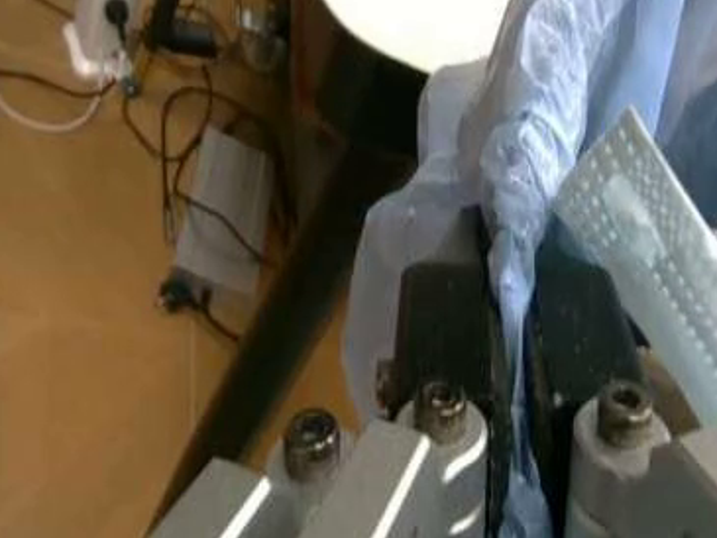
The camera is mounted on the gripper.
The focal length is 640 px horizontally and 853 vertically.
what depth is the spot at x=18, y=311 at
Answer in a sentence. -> Seen from the camera, the spot at x=18, y=311 lies at a depth of 89.1 centimetres.
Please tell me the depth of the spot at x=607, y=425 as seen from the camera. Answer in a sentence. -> Looking through the camera, the spot at x=607, y=425 is about 8.3 centimetres away.
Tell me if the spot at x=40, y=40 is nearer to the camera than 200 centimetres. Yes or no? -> Yes
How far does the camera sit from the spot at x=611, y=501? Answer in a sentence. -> In camera coordinates, the spot at x=611, y=501 has a depth of 8.2 centimetres.
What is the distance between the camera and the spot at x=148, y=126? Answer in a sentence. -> The spot at x=148, y=126 sits 111.4 centimetres from the camera.
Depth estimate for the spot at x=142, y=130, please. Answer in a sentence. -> The z-distance from the camera to the spot at x=142, y=130 is 110.7 centimetres.
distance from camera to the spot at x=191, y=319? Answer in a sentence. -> The spot at x=191, y=319 appears at a camera distance of 99.4 centimetres.
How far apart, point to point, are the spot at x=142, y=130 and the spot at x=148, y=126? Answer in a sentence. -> Measured in 3D, the distance from the spot at x=142, y=130 to the spot at x=148, y=126 is 1.2 centimetres.
